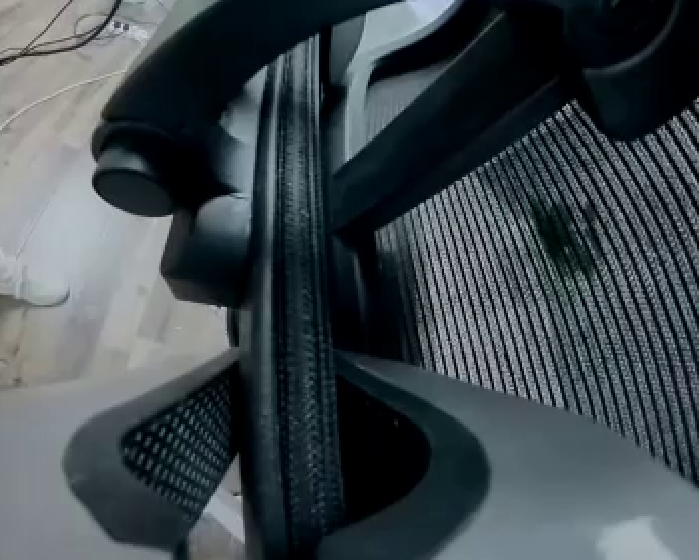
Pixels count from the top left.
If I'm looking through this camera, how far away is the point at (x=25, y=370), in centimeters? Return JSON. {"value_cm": 54.8}
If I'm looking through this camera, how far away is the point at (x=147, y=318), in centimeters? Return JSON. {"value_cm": 83.9}
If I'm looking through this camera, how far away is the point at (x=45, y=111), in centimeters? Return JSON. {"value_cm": 63.1}
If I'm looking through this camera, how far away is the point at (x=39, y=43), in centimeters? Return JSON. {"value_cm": 58.5}
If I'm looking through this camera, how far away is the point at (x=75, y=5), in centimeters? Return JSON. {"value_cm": 69.1}
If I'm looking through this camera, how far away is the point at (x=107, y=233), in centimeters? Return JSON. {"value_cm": 78.1}
